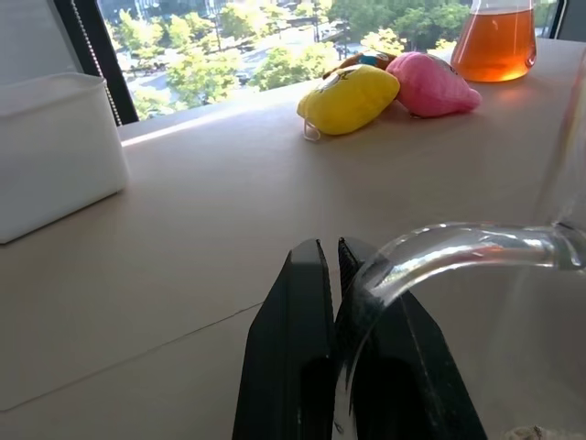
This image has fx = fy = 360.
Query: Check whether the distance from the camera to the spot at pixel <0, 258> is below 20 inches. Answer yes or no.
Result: Yes.
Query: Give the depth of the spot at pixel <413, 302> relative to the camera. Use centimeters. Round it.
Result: 7 centimeters.
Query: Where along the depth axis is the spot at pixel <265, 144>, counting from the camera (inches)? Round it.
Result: 15 inches.
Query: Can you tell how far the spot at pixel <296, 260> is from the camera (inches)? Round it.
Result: 3 inches.
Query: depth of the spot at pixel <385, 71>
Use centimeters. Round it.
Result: 40 centimeters.
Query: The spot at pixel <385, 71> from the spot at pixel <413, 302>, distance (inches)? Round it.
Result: 15 inches.
